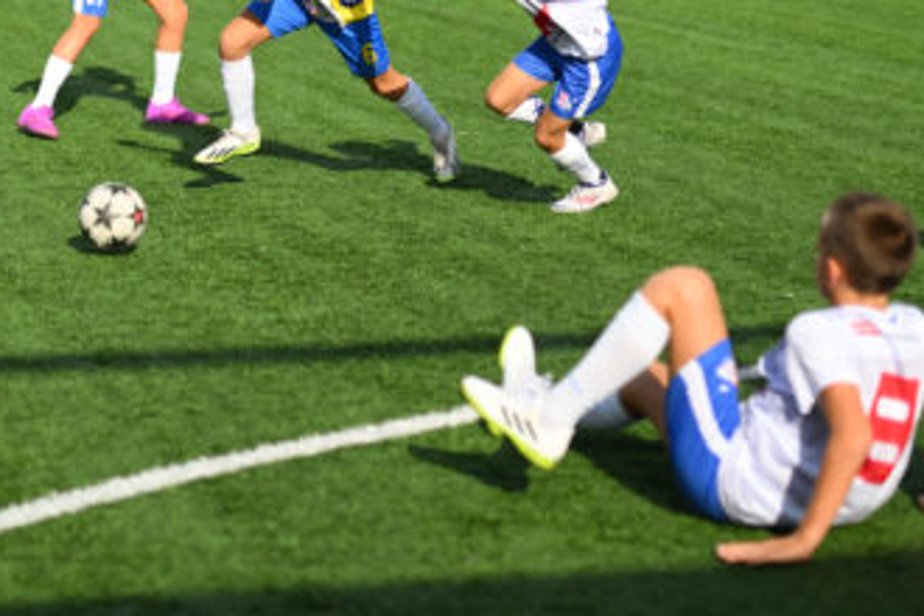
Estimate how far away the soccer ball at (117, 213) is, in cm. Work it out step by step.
Opposite edges: (112, 181), (112, 253)
Actual span ~ 27.6 cm
Apparent span = 253 - 181 = 72 px
Focal length ~ 1930 px
Depth = focal length * actual span / apparent span = 1930 * 27.6 / 72 = 739.8 cm
